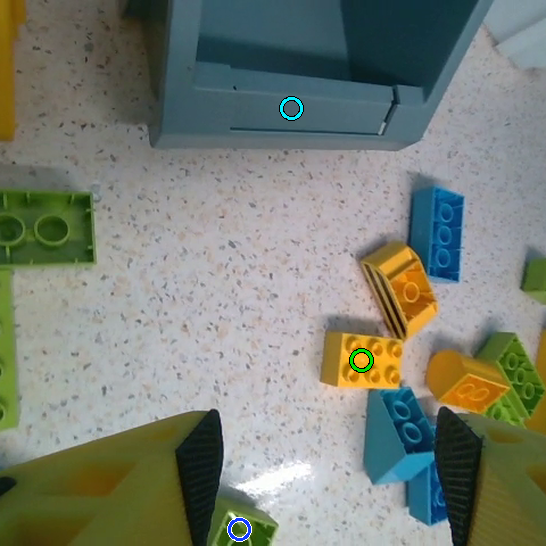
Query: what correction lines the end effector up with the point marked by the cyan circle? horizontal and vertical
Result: 19 mm to the left, 47 mm up.
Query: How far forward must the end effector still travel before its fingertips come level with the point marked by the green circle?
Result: 147 mm.
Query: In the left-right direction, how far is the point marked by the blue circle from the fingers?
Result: 45 mm to the left.
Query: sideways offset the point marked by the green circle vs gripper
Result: 18 mm to the right.
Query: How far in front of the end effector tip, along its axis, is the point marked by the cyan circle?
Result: 154 mm.
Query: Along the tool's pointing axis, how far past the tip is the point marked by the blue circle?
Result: 70 mm.
